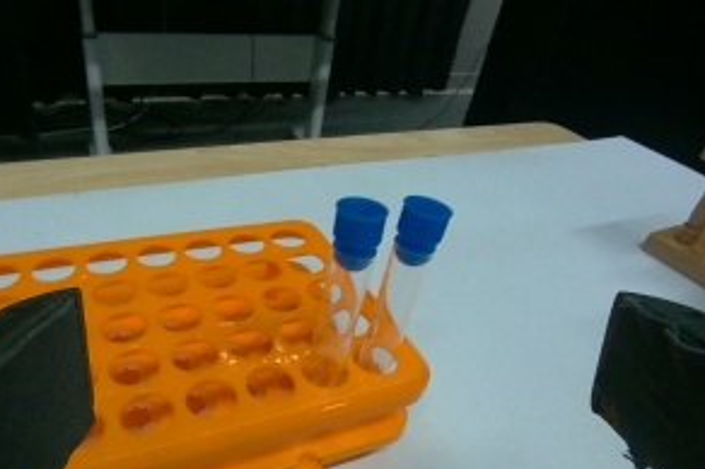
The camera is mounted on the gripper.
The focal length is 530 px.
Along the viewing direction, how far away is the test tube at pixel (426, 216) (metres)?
Its depth is about 0.166 metres.

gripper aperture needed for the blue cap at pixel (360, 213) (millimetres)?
14 millimetres, roughly.

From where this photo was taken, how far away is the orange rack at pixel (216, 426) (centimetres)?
I'd say 17.6 centimetres.

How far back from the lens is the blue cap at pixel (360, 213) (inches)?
Somewhere near 6.3 inches.

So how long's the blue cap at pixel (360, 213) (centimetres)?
Maybe 2.2 centimetres.

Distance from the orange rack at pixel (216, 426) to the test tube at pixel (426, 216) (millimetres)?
approx 97 millimetres

